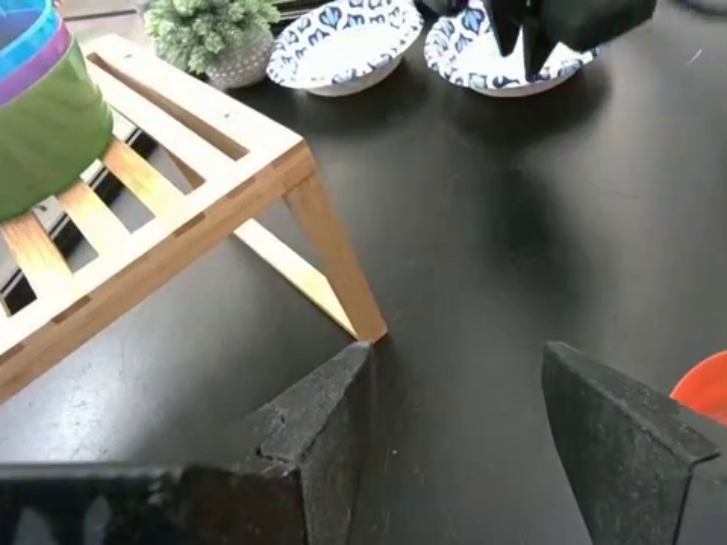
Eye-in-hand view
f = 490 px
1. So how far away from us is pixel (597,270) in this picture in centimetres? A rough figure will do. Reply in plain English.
Looking through the camera, pixel (597,270) is about 33 cm away.
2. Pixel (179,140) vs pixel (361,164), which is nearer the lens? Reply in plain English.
Between pixel (179,140) and pixel (361,164), the one that comes first in depth is pixel (179,140).
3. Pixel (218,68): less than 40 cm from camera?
no
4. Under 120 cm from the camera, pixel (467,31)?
yes
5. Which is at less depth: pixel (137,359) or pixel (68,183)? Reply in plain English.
Of pixel (137,359) and pixel (68,183), the one in front from the camera's view is pixel (68,183).
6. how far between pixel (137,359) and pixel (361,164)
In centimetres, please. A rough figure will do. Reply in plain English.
In the real scene, pixel (137,359) and pixel (361,164) are separated by 26 cm, point to point.
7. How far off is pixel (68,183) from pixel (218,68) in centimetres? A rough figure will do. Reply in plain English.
Measured in 3D, the distance from pixel (218,68) to pixel (68,183) is 39 cm.
